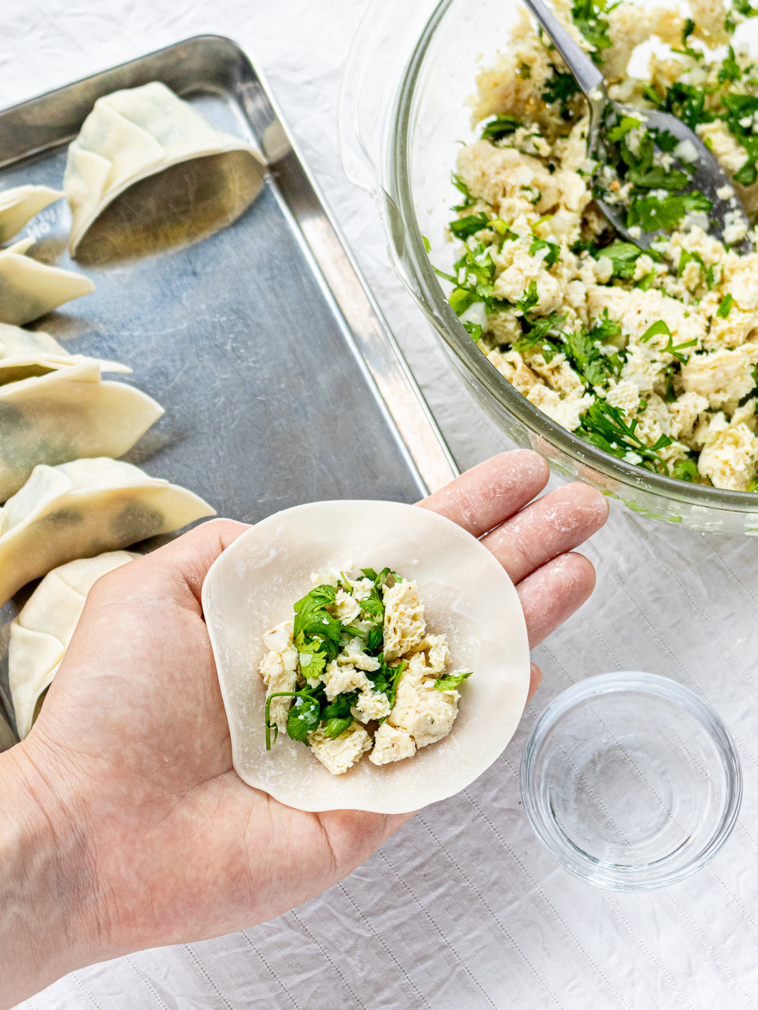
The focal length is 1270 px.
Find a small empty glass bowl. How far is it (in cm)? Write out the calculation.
Position in the image: (630, 781)
Opposite edges: (543, 712), (717, 849)
Size in pixels = sqrt((717 - 543)**2 + (849 - 712)**2) = 221 px
Actual size ~ 7.8 cm
Depth = focal length * actual size / size in pixels = 1270 * 7.8 / 221 = 44.8 cm
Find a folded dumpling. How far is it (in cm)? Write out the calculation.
Position in the image: (141, 149)
Opposite edges: (66, 170), (240, 137)
Size in pixels = sqrt((240 - 66)**2 + (170 - 137)**2) = 177 px
Actual size ~ 6.4 cm
Depth = focal length * actual size / size in pixels = 1270 * 6.4 / 177 = 45.9 cm
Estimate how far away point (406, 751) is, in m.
0.381
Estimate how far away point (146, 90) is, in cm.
46.5
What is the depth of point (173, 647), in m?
0.383
